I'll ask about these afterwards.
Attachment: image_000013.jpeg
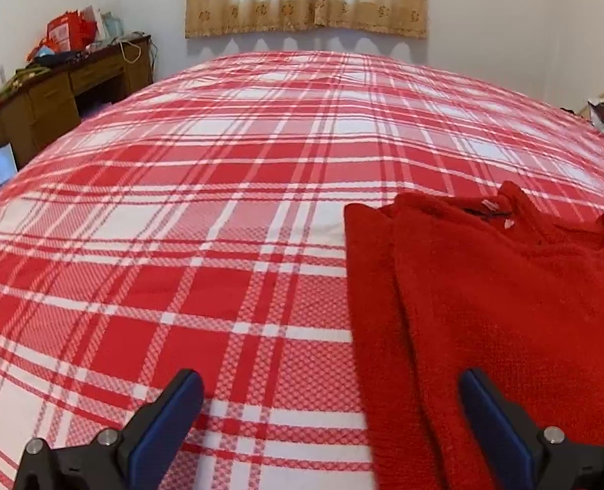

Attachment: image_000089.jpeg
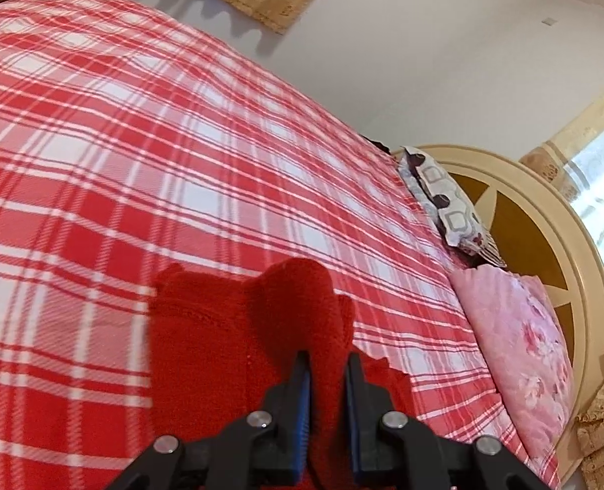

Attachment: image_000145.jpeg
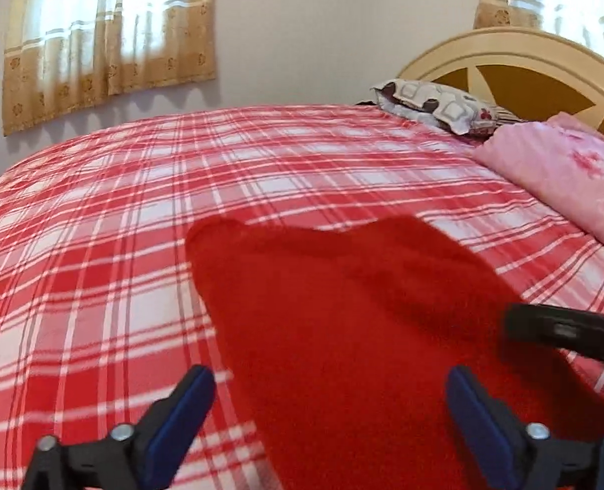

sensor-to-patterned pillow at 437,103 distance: 35.8in
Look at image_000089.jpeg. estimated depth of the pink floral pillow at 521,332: 24.6in
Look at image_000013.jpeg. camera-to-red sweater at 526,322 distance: 4.2in
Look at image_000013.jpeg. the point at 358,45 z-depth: 62.9in
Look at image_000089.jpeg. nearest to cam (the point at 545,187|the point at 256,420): the point at 256,420
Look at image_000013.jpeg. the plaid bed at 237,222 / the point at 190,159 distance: 4.6in
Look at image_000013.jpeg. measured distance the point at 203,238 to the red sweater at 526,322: 7.2in
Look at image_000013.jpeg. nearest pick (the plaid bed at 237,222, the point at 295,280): the point at 295,280
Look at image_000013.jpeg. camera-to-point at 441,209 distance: 6.1in
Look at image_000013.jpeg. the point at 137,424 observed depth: 2.7in
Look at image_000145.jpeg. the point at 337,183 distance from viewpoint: 17.1in
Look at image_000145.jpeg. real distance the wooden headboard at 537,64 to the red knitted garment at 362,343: 49.2in
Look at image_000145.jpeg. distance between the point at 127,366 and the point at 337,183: 14.0in
